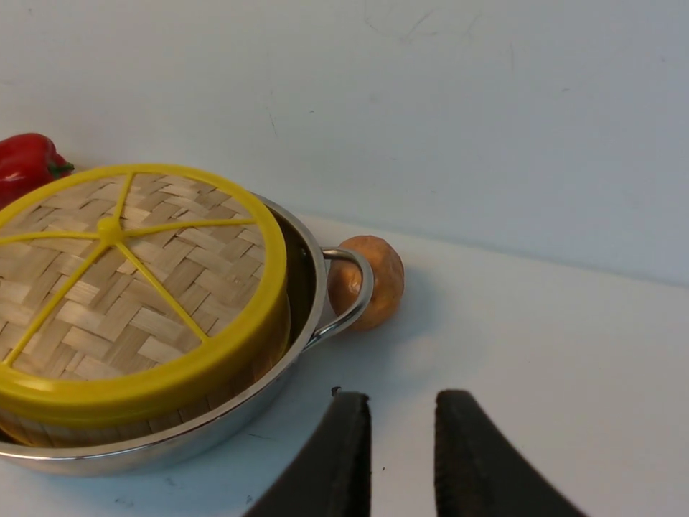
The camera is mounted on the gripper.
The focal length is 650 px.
At what distance from the camera does point 39,393 appear?
Answer: about 333 millimeters
Given point 40,221 and point 409,257, return the one farther from the camera.
Answer: point 409,257
How far is point 148,266 from where the picture was taken?
Answer: about 401 millimeters
Find the distance between point 192,131 and the camera.
Answer: about 642 millimeters
Depth to point 562,384, please.
Answer: about 455 millimeters
If I'm looking through this camera, how far away is point 680,365?
Answer: about 470 millimeters
Could you tell me how far apart point 40,221 and point 148,266 really are?
Answer: about 87 millimeters
